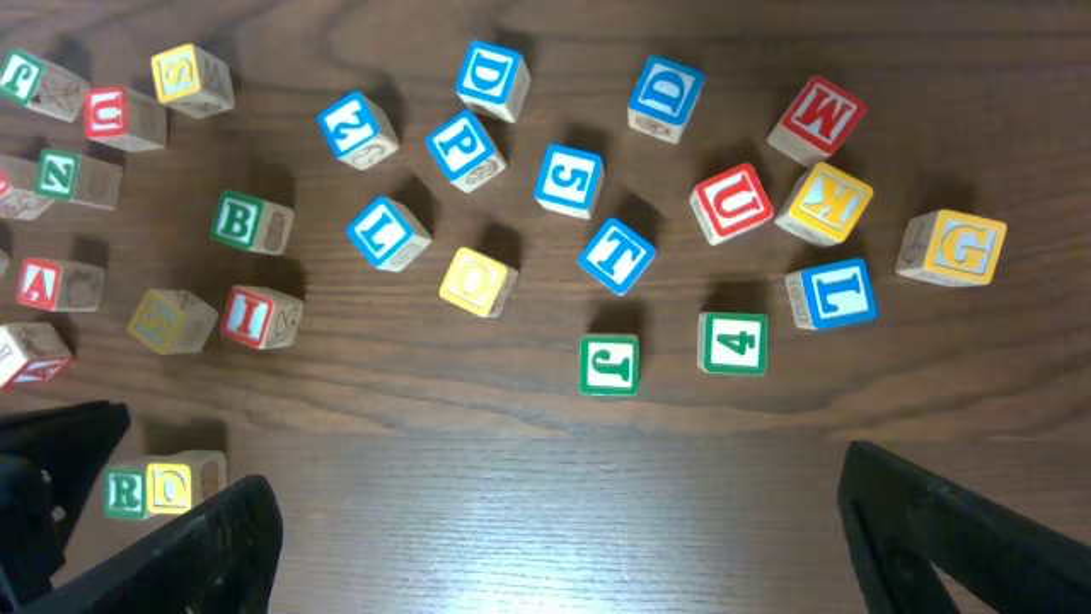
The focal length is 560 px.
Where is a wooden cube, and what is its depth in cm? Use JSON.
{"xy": [191, 74], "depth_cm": 32.6}
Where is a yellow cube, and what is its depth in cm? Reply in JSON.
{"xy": [831, 195], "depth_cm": 27.0}
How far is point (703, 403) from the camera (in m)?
0.307
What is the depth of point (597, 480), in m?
0.315
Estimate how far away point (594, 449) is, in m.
0.316
